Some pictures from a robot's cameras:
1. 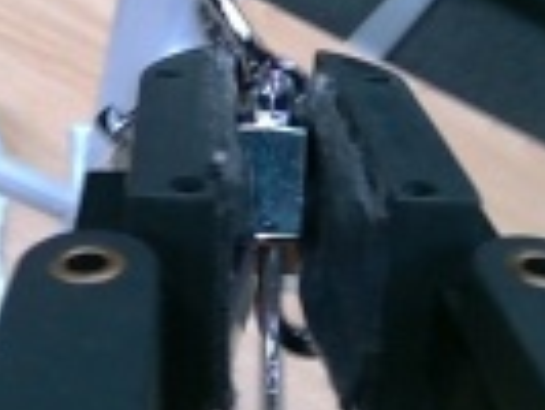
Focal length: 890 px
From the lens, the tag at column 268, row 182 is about 0.097 m away.
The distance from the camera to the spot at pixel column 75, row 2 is 0.450 m.
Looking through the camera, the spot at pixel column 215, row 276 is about 0.078 m away.
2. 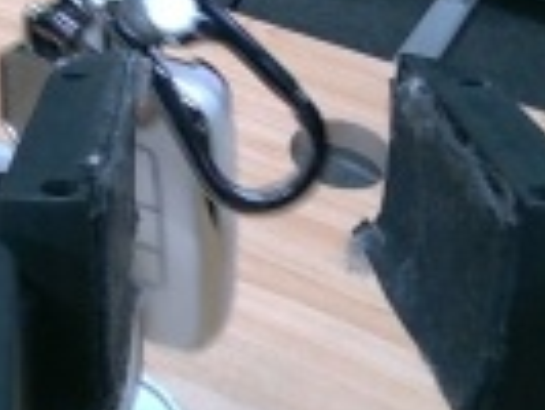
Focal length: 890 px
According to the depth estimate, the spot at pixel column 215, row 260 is 0.172 m from the camera.
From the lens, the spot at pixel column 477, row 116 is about 0.090 m away.
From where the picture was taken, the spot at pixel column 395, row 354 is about 0.355 m away.
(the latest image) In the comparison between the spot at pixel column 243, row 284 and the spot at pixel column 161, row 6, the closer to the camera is the spot at pixel column 161, row 6.
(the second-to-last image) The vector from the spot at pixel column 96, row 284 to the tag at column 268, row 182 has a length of 0.033 m.
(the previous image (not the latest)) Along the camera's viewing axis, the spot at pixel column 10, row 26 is 0.426 m out.
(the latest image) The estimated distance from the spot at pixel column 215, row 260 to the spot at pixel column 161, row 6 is 0.071 m.
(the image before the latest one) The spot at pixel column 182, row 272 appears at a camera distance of 0.078 m.
